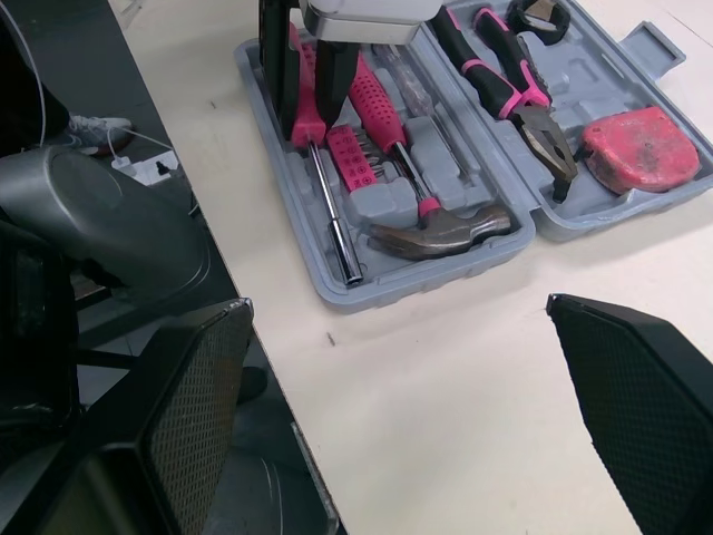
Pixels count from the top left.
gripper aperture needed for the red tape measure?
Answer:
6.2 cm
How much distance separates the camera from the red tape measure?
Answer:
24.9 cm
